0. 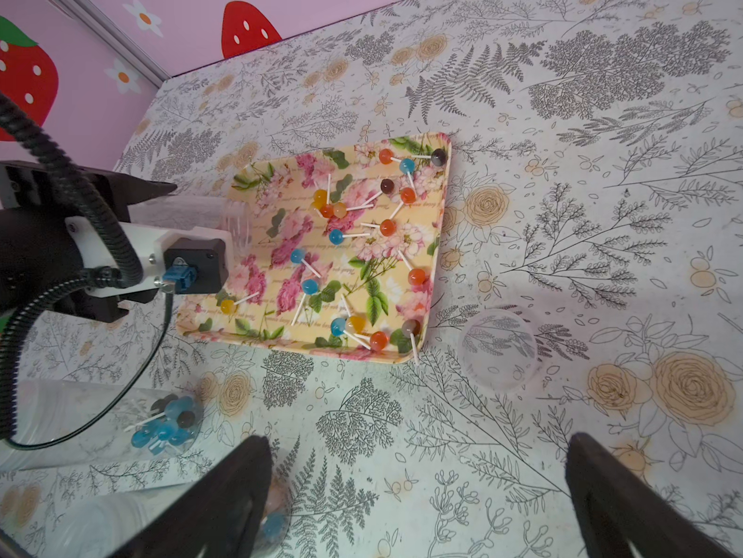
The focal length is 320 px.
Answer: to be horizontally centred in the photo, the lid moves left.
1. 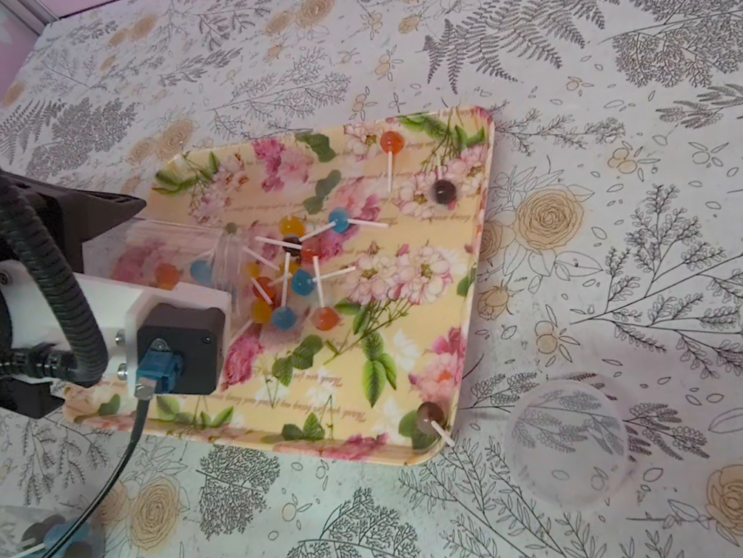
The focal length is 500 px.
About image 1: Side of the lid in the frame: right.
